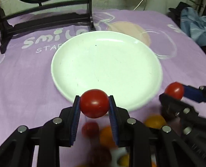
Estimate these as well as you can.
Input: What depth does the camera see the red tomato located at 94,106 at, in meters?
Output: 0.103 m.
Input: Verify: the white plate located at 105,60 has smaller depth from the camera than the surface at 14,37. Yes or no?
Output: Yes.
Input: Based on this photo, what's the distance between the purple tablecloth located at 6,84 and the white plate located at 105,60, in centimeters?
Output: 26.8 cm.
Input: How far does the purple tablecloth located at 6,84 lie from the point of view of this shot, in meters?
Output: 0.228 m.
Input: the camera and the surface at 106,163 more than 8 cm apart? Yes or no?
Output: Yes.
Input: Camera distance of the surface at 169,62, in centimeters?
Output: 31.3 cm.
